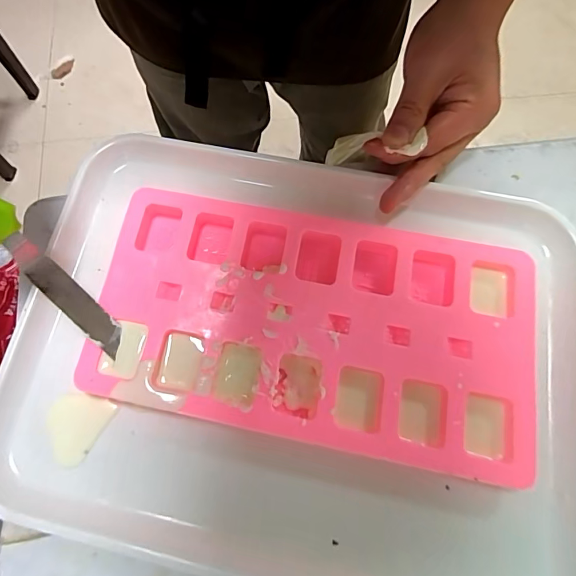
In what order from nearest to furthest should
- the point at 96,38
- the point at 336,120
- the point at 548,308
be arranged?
the point at 548,308, the point at 336,120, the point at 96,38

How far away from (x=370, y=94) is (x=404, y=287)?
0.453m

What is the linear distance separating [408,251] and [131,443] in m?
0.228

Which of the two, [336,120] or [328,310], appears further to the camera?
[336,120]

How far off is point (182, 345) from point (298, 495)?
0.120 metres

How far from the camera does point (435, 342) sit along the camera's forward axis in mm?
284

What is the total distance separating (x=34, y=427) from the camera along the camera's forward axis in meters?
0.270

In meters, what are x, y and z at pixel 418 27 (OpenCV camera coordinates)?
(0.094, -0.190, 0.298)

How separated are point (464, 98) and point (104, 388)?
0.306 m

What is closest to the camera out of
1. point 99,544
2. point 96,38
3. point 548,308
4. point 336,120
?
point 99,544

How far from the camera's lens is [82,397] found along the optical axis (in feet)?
0.929

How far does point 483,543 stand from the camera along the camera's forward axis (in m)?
0.264

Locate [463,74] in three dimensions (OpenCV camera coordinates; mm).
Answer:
(118, -145, 284)

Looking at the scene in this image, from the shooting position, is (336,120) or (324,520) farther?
(336,120)

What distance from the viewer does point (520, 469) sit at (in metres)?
0.265

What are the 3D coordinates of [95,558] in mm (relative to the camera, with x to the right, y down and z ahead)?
(-118, 163, 255)

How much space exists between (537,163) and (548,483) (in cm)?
23.3

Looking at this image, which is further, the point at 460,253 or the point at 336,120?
the point at 336,120

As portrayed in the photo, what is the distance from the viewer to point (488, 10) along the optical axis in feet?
0.974

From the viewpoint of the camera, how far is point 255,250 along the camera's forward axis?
31.1 cm

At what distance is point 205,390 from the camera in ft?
0.877

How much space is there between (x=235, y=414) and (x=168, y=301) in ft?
0.286

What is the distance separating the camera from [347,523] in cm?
26.9
